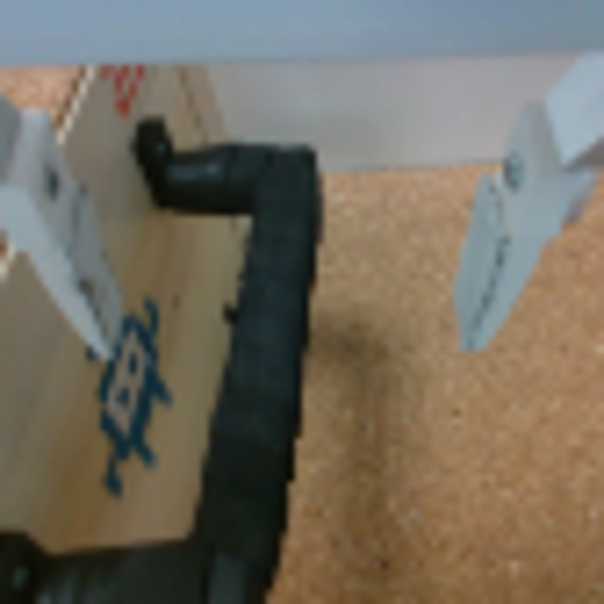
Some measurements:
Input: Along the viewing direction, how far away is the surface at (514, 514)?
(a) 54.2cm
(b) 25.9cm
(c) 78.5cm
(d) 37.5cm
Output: d
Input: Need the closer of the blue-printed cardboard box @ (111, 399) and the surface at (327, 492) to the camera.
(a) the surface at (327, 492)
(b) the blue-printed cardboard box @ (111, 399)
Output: b
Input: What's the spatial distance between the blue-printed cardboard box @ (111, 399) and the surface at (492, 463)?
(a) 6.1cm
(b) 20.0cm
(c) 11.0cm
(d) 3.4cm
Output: b
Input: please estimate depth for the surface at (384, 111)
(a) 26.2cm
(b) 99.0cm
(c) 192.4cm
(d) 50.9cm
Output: d
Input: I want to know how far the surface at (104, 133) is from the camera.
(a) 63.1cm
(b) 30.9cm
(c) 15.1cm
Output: b
